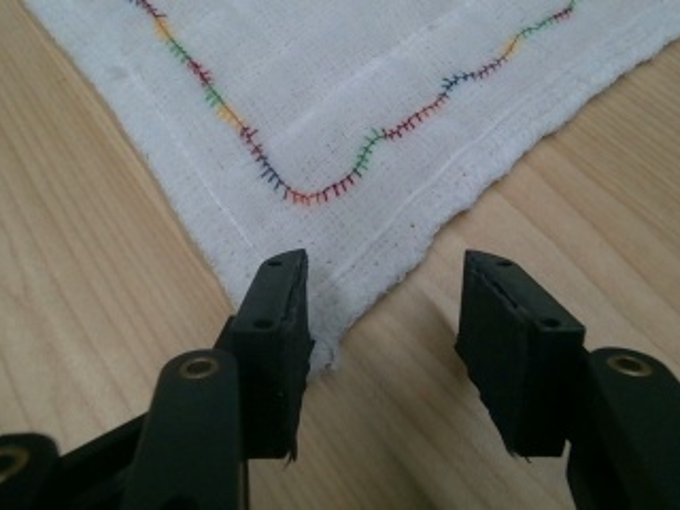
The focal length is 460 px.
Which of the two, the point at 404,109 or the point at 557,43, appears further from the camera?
the point at 557,43

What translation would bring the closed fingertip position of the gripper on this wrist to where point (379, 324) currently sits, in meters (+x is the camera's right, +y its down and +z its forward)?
(0.000, 0.011, 0.002)

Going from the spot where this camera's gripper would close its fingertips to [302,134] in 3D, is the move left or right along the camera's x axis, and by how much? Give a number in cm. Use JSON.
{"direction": "left", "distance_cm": 2.0}

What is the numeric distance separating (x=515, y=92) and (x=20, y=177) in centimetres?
14.3

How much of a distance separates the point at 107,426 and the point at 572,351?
0.314 ft

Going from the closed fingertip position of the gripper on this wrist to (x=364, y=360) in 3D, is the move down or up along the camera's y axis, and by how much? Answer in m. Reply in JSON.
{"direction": "down", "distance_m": 0.019}

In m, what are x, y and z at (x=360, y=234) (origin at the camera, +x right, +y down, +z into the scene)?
(0.005, -0.005, 0.106)

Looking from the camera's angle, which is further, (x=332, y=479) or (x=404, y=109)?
(x=404, y=109)

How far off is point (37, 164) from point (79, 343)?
5.5 centimetres

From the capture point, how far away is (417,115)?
127 mm

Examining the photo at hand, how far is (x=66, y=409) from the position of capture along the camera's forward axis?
0.340 ft

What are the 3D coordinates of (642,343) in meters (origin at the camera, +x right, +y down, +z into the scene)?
(0.076, 0.022, 0.114)

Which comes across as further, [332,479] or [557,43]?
[557,43]

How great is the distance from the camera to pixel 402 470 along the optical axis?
10.1 cm

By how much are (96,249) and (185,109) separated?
4.4 centimetres

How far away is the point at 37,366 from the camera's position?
107 millimetres

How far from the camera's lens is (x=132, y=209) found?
12.4 centimetres

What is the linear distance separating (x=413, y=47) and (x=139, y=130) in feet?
0.282

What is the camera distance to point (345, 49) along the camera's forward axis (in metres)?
0.139

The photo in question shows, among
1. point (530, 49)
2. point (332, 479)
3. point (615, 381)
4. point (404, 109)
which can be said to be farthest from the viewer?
point (530, 49)

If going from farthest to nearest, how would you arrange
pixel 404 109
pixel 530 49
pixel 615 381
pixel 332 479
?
pixel 530 49 → pixel 404 109 → pixel 332 479 → pixel 615 381

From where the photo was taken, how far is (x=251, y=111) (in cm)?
12.5

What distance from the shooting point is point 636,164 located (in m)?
0.136

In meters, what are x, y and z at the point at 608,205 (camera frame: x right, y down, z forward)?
(0.076, -0.014, 0.130)

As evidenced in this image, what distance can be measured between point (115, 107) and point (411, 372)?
114 mm

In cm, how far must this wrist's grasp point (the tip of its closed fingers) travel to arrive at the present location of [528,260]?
4.1

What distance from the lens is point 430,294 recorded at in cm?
11.7
